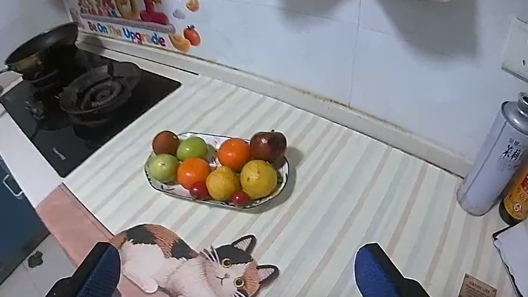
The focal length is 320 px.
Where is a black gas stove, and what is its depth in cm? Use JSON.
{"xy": [103, 105], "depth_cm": 78.8}
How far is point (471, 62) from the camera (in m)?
0.402
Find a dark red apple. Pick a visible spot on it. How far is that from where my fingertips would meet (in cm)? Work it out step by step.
Where the fingertips would meet: pixel (238, 247), depth ≈ 12.9 cm
Dark red apple: pixel (268, 146), depth ≈ 54.3 cm
Ahead = object depth − fingertip depth = 54.3 − 12.9 = 41.4 cm
Right of the fingertips ≈ 5.4 cm
Down from the fingertips ≈ -5.8 cm
Distance = √(ahead² + right² + down²) = √(41.4² + 5.4² + (-5.8)²) = 42.2 cm
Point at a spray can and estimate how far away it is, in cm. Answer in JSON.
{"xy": [507, 144], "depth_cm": 35.4}
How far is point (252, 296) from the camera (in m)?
0.444
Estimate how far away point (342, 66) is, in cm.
59.1
